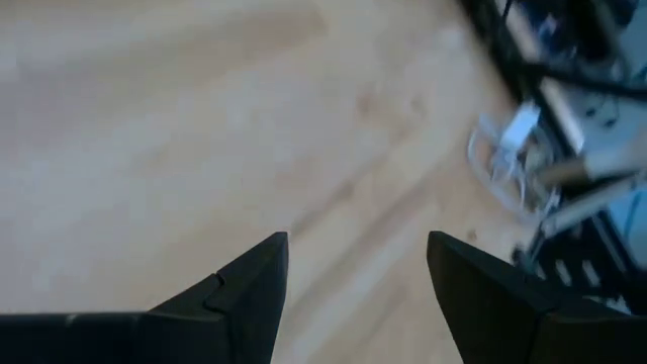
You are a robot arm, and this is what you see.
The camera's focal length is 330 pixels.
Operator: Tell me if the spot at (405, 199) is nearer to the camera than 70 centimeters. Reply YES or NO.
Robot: YES
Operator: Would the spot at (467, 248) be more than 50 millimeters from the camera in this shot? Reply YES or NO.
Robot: YES
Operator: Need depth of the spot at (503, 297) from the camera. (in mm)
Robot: Approx. 67 millimeters
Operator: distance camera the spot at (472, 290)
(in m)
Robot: Approx. 0.079 meters
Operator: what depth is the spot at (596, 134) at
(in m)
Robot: Approx. 0.578 meters
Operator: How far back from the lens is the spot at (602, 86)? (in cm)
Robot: Approx. 44.9 centimeters
